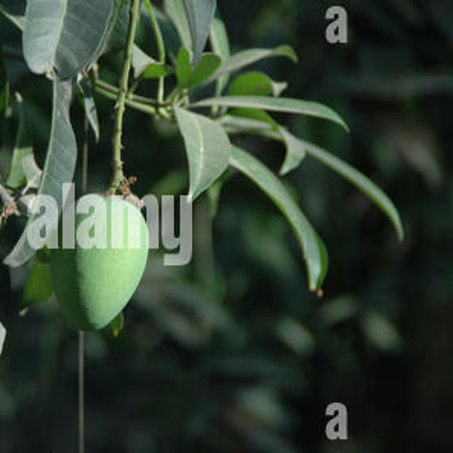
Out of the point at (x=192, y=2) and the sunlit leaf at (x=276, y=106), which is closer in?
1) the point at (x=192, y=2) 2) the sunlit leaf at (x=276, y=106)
1
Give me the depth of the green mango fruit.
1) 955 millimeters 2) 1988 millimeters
1
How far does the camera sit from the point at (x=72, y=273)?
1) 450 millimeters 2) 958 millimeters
2
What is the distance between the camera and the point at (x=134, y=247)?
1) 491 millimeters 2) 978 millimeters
2
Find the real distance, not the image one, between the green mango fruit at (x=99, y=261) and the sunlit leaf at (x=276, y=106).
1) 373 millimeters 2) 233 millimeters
2
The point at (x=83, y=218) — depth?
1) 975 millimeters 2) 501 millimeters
1
